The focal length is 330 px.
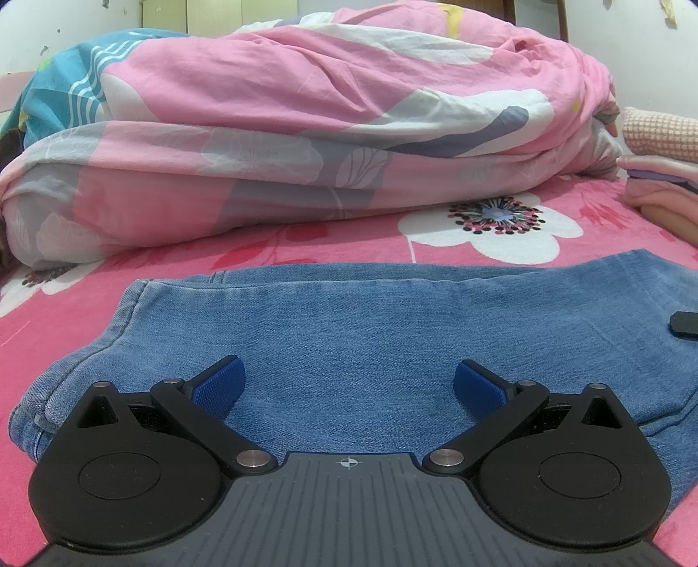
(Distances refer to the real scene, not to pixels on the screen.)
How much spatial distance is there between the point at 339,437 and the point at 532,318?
13.4 cm

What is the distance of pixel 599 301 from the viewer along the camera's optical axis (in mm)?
184

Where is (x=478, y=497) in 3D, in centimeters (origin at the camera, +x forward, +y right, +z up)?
(4.8, 2.4, -3.9)

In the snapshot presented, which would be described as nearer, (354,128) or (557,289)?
(557,289)

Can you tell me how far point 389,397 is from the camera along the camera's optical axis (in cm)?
13.9

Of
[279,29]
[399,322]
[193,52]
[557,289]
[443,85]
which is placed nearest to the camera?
[399,322]

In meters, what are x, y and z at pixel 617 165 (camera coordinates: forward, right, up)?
(0.588, 0.695, 0.313)

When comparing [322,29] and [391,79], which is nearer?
[391,79]

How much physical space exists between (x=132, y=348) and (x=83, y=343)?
4.31 inches

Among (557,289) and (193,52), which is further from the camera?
(193,52)

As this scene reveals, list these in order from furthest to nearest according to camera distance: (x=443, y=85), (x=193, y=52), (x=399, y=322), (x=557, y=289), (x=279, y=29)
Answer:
(x=443, y=85), (x=279, y=29), (x=193, y=52), (x=557, y=289), (x=399, y=322)

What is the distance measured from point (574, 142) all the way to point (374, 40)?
0.419 meters

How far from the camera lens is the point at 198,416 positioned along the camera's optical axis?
73 mm

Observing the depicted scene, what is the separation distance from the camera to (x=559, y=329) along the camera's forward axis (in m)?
0.166

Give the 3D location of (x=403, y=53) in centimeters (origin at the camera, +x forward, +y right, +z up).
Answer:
(34.6, 7.1, 30.4)

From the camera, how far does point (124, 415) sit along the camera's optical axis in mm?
66

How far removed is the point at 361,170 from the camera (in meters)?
0.310

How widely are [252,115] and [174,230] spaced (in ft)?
0.509

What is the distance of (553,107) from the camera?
13.68 inches

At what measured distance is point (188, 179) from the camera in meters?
0.283

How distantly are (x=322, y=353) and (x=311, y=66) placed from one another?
0.882ft

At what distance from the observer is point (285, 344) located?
0.161 meters

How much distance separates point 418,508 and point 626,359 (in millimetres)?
177
